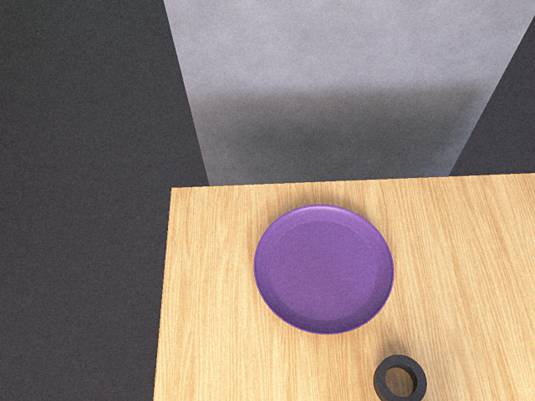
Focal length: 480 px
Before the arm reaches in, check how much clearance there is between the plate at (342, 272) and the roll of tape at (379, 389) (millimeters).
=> ~41 millimetres
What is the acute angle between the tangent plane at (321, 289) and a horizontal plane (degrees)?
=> ~0°
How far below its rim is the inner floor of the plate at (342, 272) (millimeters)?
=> ~10 millimetres
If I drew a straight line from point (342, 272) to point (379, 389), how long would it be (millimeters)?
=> ~135 millimetres
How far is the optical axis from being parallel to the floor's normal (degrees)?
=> ~31°
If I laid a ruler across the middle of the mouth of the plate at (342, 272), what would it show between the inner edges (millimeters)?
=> ~160 millimetres
